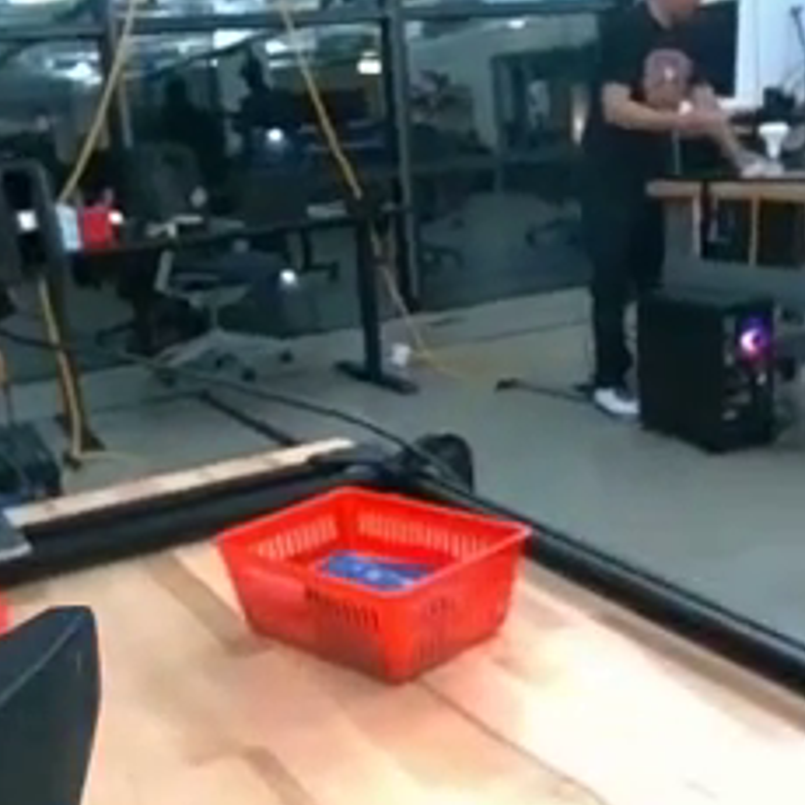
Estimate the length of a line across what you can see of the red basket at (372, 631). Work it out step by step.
Actual size ≈ 16.7 cm
Edges: (223, 550), (506, 615)
Apparent size = √((506 - 223)² + (615 - 550)²) = 290 px
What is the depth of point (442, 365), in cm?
502.7
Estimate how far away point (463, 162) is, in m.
5.129
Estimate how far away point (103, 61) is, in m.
4.504
